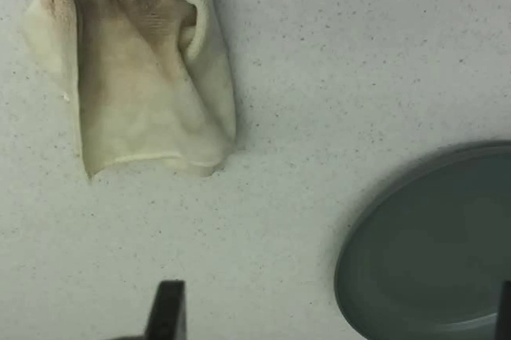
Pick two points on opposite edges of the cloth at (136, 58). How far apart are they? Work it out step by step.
Actual span: about 14.0 cm
Edge pixels: (37, 60), (227, 57)
Apparent span = sqrt((227 - 37)^2 + (60 - 57)^2) = 190 px
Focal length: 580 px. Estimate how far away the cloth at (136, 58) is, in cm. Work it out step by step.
Distance = focal length * actual span / apparent span = 580 * 14.0 / 190 = 42.7 cm
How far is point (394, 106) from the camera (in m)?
0.46
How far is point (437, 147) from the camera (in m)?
0.49
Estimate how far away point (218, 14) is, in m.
0.41
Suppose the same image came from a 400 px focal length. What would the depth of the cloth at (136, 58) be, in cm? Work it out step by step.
Distance = focal length * actual span / apparent span = 400 * 14.0 / 190 = 29.5 cm
